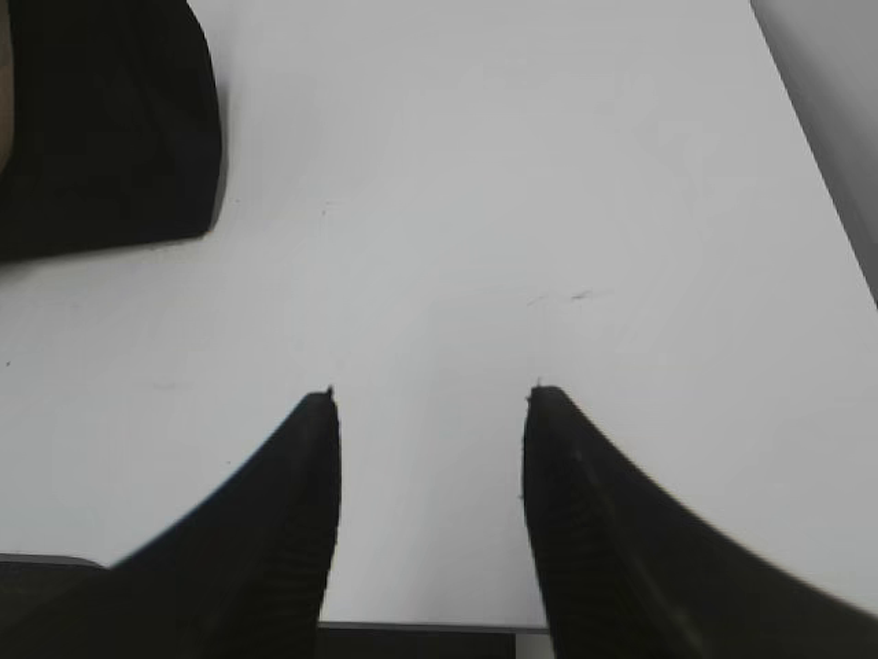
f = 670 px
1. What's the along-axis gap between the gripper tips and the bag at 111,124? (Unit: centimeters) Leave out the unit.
25.7
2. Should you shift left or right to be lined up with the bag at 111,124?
left
